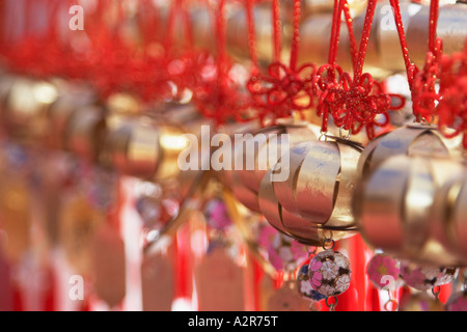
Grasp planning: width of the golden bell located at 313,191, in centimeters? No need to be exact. 4 centimeters
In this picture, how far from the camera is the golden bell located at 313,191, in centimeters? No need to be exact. 44 centimeters
